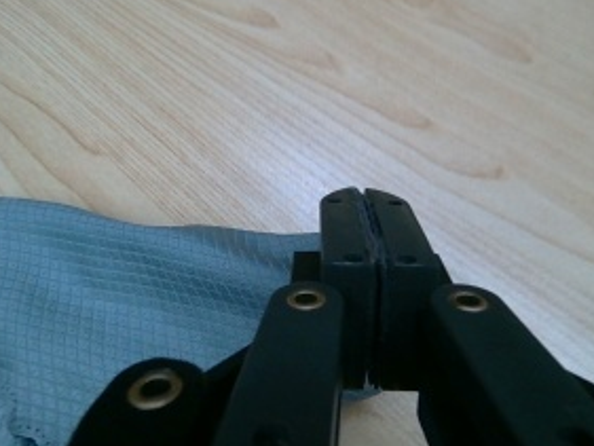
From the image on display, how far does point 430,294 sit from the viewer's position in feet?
0.25

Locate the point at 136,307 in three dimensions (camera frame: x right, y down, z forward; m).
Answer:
(-0.041, 0.022, 0.122)

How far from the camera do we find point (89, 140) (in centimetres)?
18.1

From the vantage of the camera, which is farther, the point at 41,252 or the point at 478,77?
the point at 478,77

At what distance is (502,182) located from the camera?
0.17 meters

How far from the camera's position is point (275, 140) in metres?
0.18

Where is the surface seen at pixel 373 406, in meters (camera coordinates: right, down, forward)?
(0.022, 0.054, 0.135)

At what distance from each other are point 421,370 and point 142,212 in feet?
0.40

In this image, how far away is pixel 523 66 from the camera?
0.19m

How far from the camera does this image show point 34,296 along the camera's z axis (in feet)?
0.41

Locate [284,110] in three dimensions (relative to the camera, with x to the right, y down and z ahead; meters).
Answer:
(-0.005, -0.045, 0.184)

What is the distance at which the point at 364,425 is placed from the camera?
13.3cm

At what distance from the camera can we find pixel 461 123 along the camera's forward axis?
177 millimetres

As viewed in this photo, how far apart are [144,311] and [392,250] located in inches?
2.79

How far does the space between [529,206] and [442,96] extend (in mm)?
57

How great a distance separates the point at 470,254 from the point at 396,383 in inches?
3.41

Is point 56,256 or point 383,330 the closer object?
point 383,330

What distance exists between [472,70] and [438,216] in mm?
73

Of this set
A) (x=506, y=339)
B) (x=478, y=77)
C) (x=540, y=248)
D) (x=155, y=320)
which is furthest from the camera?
(x=478, y=77)

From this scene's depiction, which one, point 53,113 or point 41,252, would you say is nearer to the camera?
point 41,252

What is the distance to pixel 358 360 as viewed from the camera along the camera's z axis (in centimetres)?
8.1

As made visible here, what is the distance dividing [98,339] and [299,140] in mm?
99

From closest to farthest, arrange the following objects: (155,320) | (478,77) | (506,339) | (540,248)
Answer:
(506,339), (155,320), (540,248), (478,77)
